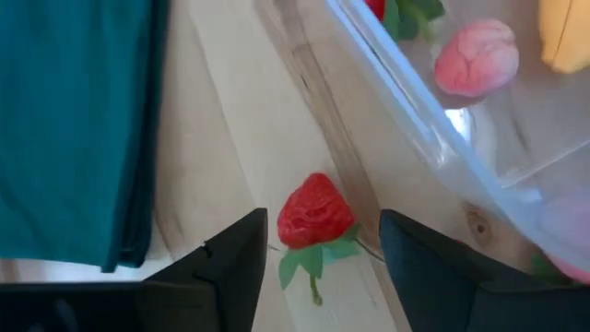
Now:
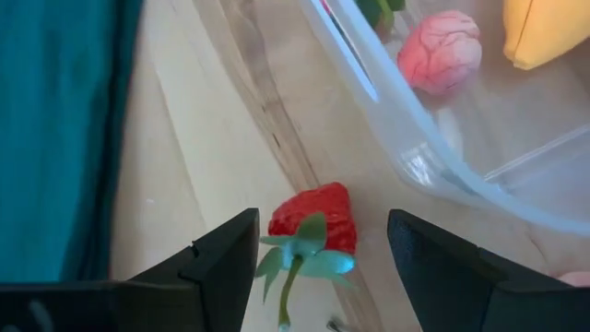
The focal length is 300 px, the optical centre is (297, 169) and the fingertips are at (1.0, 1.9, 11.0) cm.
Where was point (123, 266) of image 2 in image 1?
[166, 197]
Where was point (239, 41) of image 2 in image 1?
out of view
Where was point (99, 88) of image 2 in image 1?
[140, 28]
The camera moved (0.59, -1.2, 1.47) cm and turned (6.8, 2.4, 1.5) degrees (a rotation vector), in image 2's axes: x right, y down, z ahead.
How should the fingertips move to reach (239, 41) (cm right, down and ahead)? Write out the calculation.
Same point in image 1: out of view, so can't triangulate
Depth by eye ≈ 14.7 cm
Right of the camera = (x - centre x) × depth / focal length = (239 - 297) × 14.7 / 300 = -2.8 cm
Down from the camera = (y - centre y) × depth / focal length = (41 - 169) × 14.7 / 300 = -6.3 cm
Offset = (right, down, depth) - fingertips = (-2.8, -6.3, 14.7) - (1.0, 1.9, 11.0) = (-3.8, -8.2, 3.7) cm
Between the fingers? no
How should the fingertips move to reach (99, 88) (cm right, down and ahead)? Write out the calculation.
Same point in image 1: (140, 28)
Lens distortion: small
With the camera's turn undone = (140, 28) rotated by (-6.8, -2.4, -1.5) degrees = (128, 71)
Disparity in x = 128 - 99 = 29 px
Pixels from centre = 128 - 297 = -169 px
Depth = (focal length × move right - pixels from centre × move ahead) / disparity = (300 × 0.59 - (-169) × 1.47) / 29 = (177 - (-248.43)) / 29 = 425.43 / 29 = 14.7 cm
Right of the camera ≈ -9.9 cm
Down from the camera ≈ -4.0 cm
Offset = (right, down, depth) - fingertips = (-9.9, -4.0, 14.7) - (1.0, 1.9, 11.0) = (-10.9, -5.9, 3.7) cm
Between the fingers? no
